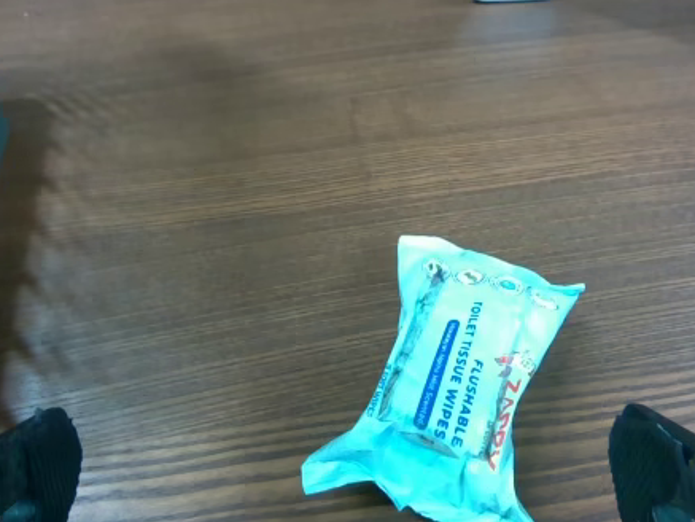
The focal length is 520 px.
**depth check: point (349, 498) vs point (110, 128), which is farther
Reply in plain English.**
Of point (349, 498) and point (110, 128), the camera is farther from point (110, 128).

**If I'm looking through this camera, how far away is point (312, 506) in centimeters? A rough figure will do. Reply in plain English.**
Point (312, 506) appears at a camera distance of 20cm.

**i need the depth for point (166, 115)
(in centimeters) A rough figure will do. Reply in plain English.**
From the viewpoint of this photo, point (166, 115) is 35cm away.

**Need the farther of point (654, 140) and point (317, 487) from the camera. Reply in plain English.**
Given point (654, 140) and point (317, 487), the farther one from the lens is point (654, 140).

